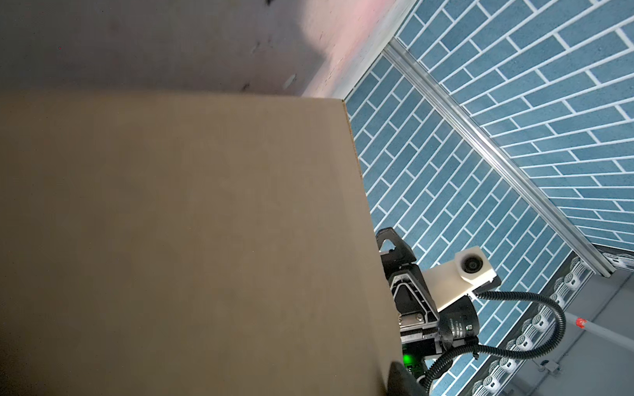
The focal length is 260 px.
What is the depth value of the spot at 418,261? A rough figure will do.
78 cm

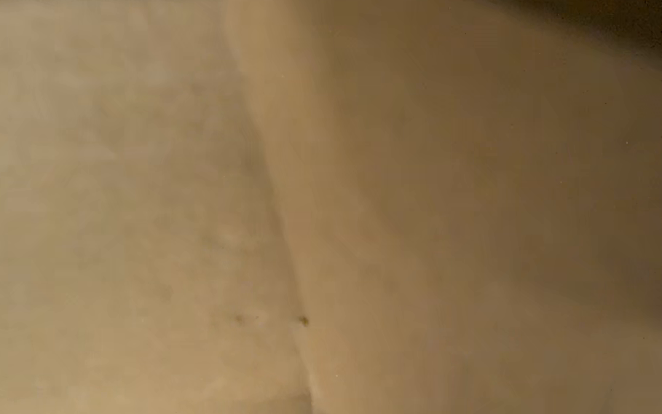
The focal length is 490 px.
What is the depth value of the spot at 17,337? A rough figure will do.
8 cm

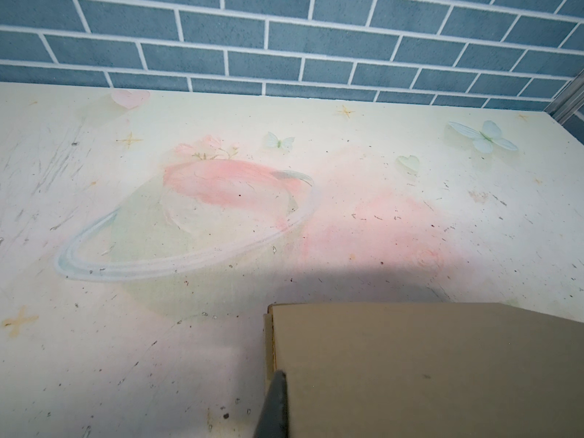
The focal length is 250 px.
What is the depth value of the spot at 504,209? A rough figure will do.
35 cm

